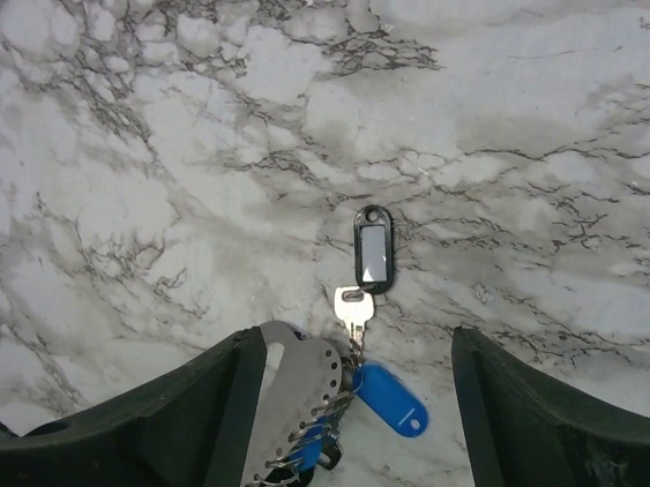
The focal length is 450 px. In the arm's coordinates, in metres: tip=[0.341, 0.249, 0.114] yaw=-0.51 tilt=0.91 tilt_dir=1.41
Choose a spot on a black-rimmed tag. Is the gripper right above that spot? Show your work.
Black-rimmed tag: pixel (373, 260)
Spot straight below the gripper: (438, 310)
Offset right in the picture ≈ -0.035 m
Offset up in the picture ≈ 0.026 m
Picture right, in the arm's axes = (cos(yaw), sin(yaw)) = (cos(-0.51), sin(-0.51)) = (0.873, -0.488)
Picture up, in the arm's axes = (-sin(yaw), cos(yaw)) = (0.488, 0.873)
Move = offset right · picture right + offset up · picture up = -0.035 · (0.873, -0.488) + 0.026 · (0.488, 0.873) = (-0.018, 0.040) m
Goal = tip + move = (0.341, 0.249) + (-0.018, 0.040) = (0.323, 0.289) m
Distance to move = √((-0.018)² + 0.040²) = 0.044 m
Lined up (within 0.02 m)? 0.044 ≥ 0.02, so no
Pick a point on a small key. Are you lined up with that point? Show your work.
Small key: pixel (352, 302)
Spot straight below the gripper: (438, 310)
Offset right in the picture ≈ -0.051 m
Offset up in the picture ≈ 0.003 m
Picture right, in the arm's axes = (cos(yaw), sin(yaw)) = (cos(-0.51), sin(-0.51)) = (0.873, -0.488)
Picture up, in the arm's axes = (-sin(yaw), cos(yaw)) = (0.488, 0.873)
Move = offset right · picture right + offset up · picture up = -0.051 · (0.873, -0.488) + 0.003 · (0.488, 0.873) = (-0.043, 0.028) m
Goal = tip + move = (0.341, 0.249) + (-0.043, 0.028) = (0.298, 0.277) m
Distance to move = √((-0.043)² + 0.028²) = 0.051 m
Lined up (within 0.02 m)? 0.051 ≥ 0.02, so no
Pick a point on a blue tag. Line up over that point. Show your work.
Blue tag: pixel (383, 392)
Spot straight below the gripper: (438, 310)
Offset right in the picture ≈ -0.029 m
Offset up in the picture ≈ -0.046 m
Picture right, in the arm's axes = (cos(yaw), sin(yaw)) = (cos(-0.51), sin(-0.51)) = (0.873, -0.488)
Picture up, in the arm's axes = (-sin(yaw), cos(yaw)) = (0.488, 0.873)
Move = offset right · picture right + offset up · picture up = -0.029 · (0.873, -0.488) + (-0.046) · (0.488, 0.873) = (-0.048, -0.026) m
Goal = tip + move = (0.341, 0.249) + (-0.048, -0.026) = (0.293, 0.223) m
Distance to move = √((-0.048)² + (-0.026)²) = 0.055 m
Lined up to begin with (within 0.02 m)? 0.055 ≥ 0.02, so no
